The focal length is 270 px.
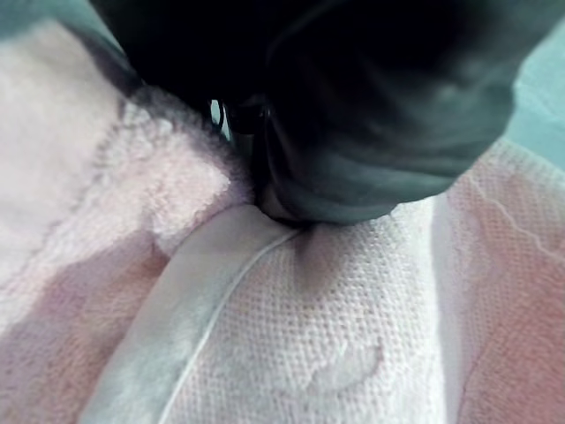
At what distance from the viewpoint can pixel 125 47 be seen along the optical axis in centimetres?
7.8

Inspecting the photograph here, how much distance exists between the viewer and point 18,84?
0.097 m

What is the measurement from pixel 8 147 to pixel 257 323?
10.3 cm

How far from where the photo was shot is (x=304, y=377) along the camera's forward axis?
0.066 m

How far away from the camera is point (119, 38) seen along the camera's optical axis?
76mm

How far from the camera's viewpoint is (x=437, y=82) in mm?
48

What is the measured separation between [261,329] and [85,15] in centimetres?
14.2

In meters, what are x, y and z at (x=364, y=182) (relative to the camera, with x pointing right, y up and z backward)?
(0.019, 0.010, -0.069)

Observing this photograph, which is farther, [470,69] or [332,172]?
[332,172]

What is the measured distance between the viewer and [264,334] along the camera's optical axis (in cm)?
6.8

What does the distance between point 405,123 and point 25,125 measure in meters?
0.124

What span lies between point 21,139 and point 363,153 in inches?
4.53

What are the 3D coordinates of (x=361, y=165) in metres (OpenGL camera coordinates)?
(0.018, 0.014, -0.065)

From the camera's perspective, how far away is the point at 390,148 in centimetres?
6.0

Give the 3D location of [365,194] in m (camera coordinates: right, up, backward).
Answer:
(0.020, 0.007, -0.070)

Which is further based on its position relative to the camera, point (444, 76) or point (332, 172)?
point (332, 172)

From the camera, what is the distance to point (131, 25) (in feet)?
0.233

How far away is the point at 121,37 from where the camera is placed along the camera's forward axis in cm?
7.6
